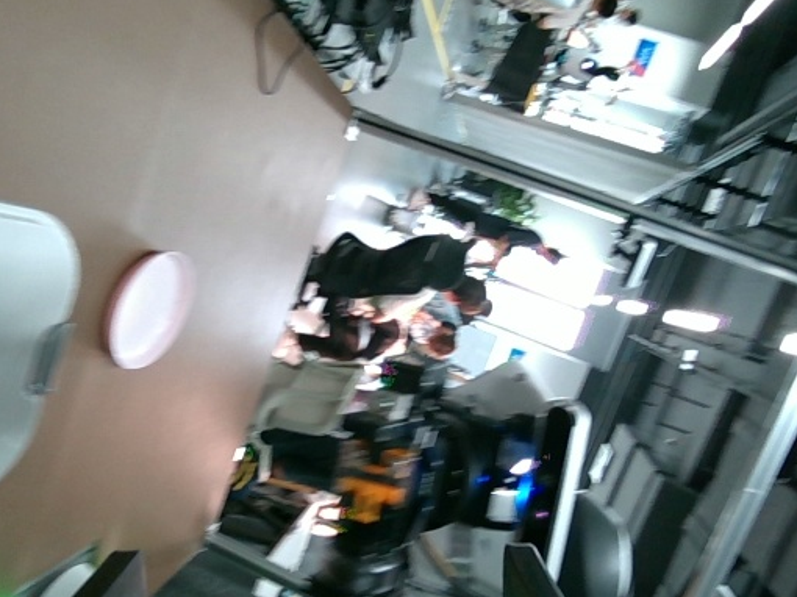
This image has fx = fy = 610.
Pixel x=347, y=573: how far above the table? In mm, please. It's 453 millimetres up.
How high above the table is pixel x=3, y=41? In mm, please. It's 0 millimetres up.
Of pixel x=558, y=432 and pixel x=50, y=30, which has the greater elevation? It's pixel x=558, y=432.
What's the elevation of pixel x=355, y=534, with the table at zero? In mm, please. It's 449 millimetres up.
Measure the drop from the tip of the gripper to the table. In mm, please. The tips are 454 millimetres up.
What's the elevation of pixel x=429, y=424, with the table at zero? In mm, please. It's 462 millimetres up.
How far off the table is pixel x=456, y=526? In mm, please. Its height is 497 millimetres.
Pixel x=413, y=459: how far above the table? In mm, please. Its height is 462 millimetres.
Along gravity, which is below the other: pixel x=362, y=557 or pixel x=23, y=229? Pixel x=23, y=229 is lower.
